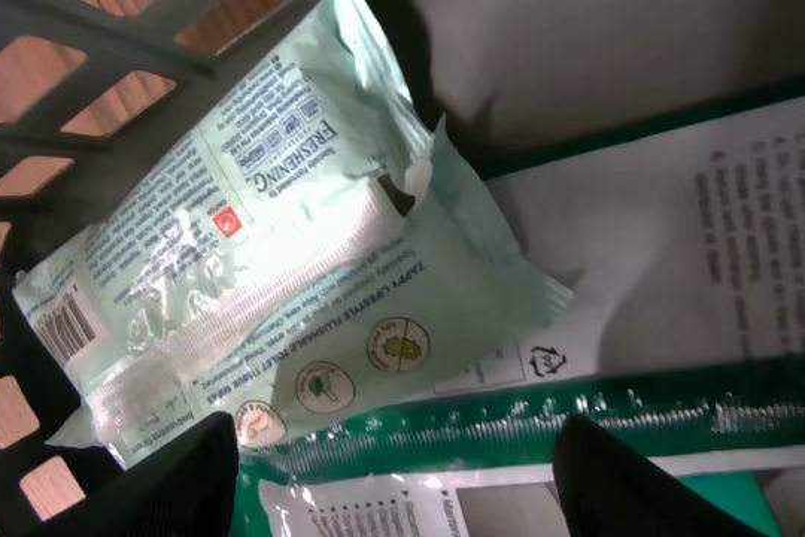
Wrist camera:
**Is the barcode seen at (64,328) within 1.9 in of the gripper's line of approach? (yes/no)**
No

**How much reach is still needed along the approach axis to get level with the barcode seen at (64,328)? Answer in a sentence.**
The forward offset of the barcode seen at (64,328) from the gripper's fingertips along the approach axis is 27 mm.

